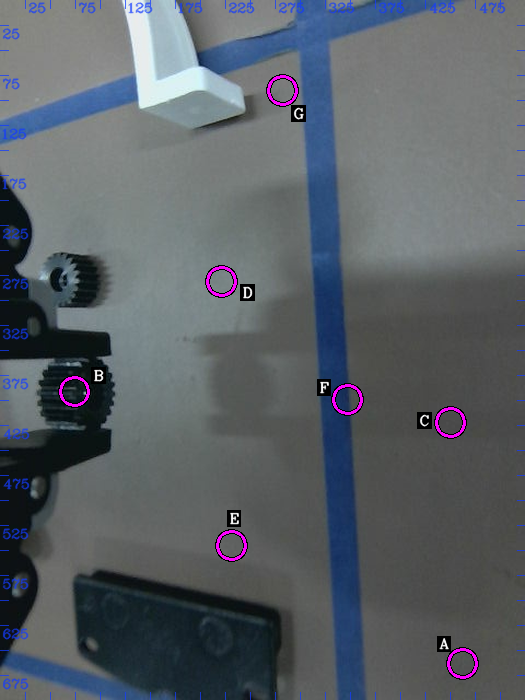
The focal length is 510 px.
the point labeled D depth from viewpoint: 0.180 m
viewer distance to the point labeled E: 0.187 m
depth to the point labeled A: 0.156 m
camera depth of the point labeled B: 0.134 m
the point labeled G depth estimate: 0.166 m
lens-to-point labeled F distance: 0.165 m
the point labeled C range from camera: 0.152 m
